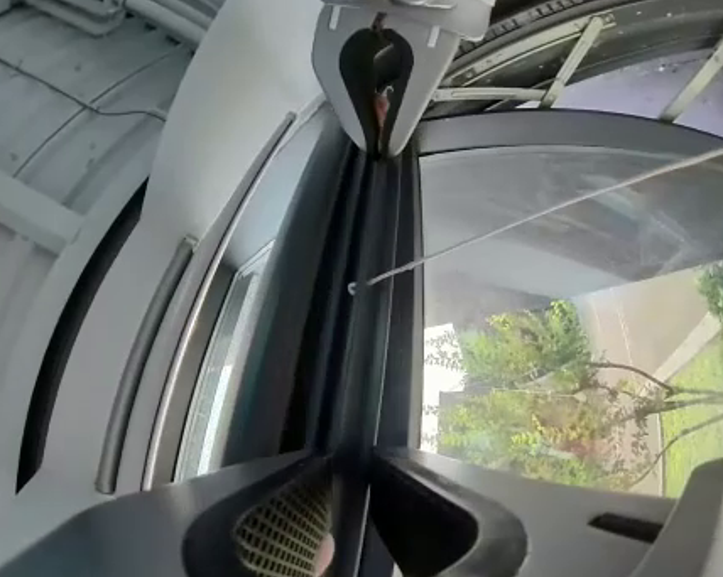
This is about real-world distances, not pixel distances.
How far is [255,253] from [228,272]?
5.94 inches

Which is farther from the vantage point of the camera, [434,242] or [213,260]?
[434,242]

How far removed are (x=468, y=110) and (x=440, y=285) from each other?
278mm

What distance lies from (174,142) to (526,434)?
740 mm

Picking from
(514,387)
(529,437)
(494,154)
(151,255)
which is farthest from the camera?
(151,255)

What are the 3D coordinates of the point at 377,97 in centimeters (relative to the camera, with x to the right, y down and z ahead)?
(1.3, -15.4, 18.3)

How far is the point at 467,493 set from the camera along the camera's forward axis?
0.180 feet

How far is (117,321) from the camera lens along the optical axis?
524 mm

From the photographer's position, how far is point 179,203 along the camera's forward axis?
0.605 meters

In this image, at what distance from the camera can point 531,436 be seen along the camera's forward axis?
0.148m

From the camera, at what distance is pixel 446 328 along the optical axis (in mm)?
211

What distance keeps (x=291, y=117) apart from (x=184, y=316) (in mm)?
365

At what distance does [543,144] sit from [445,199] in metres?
0.194

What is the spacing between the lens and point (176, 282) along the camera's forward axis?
65.7cm

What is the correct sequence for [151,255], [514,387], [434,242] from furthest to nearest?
[151,255]
[434,242]
[514,387]

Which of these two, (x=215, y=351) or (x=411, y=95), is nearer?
(x=411, y=95)

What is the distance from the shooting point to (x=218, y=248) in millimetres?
224

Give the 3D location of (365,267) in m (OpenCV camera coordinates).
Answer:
(0.002, -0.012, 0.149)

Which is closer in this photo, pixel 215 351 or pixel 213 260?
pixel 213 260

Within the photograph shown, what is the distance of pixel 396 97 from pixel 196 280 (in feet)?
0.718

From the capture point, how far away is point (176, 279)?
65.9 centimetres

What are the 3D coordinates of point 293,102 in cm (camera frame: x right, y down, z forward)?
(-11.5, -32.6, 39.1)

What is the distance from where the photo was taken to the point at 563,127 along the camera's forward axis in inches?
11.20
